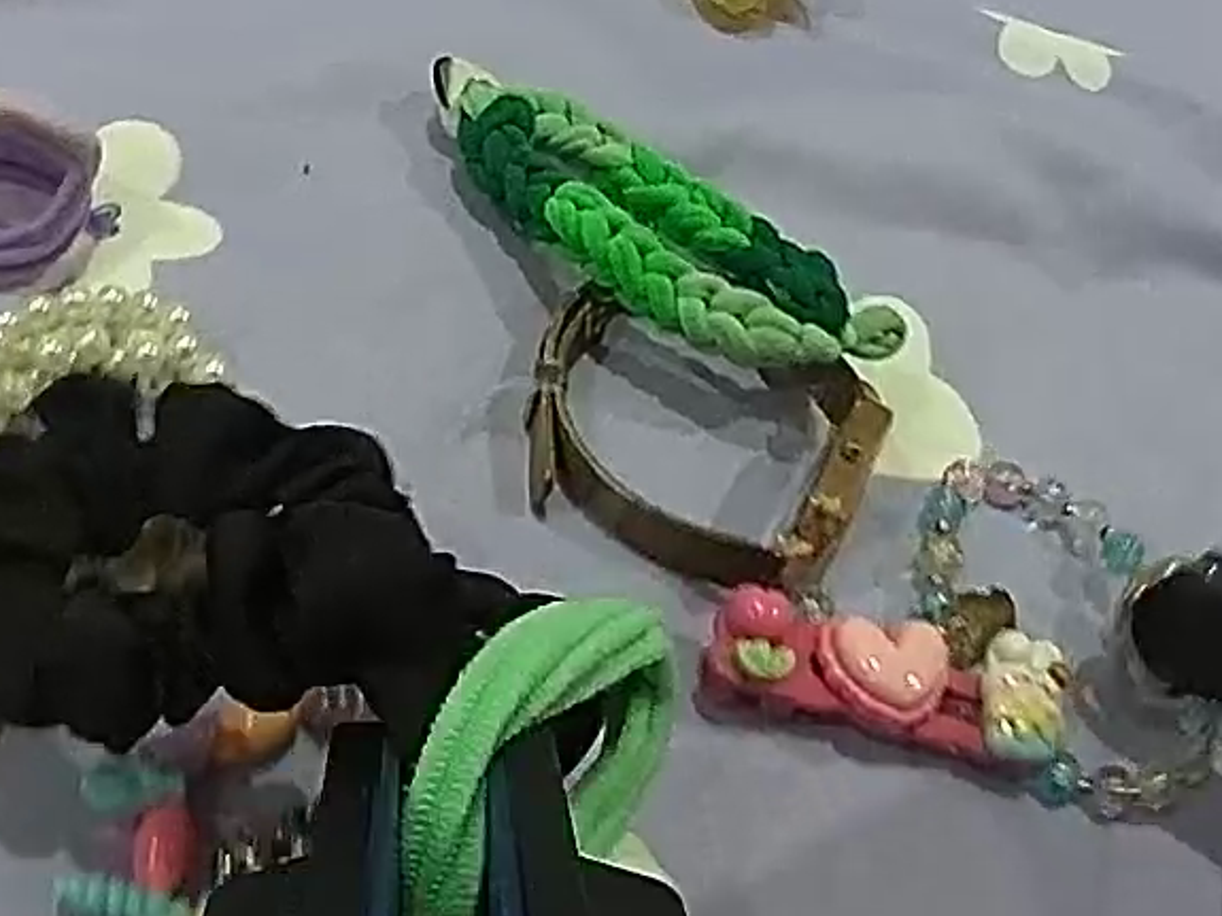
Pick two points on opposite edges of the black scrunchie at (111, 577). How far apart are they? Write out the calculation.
Physical size ≈ 3.3 cm
Edge pixels: (212, 696), (239, 393)
Size in the image = √((239 − 212)² + (696 − 393)²) = 304 px
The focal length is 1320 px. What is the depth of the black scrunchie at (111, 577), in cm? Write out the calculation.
Depth = focal length × physical size / size in the image = 1320 × 3.3 / 304 = 14.3 cm
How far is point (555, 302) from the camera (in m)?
0.230
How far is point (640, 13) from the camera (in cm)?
28.7
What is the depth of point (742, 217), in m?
0.227
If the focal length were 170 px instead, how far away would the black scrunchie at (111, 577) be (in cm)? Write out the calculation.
Depth = focal length × physical size / size in the image = 170 × 3.3 / 304 = 1.8 cm
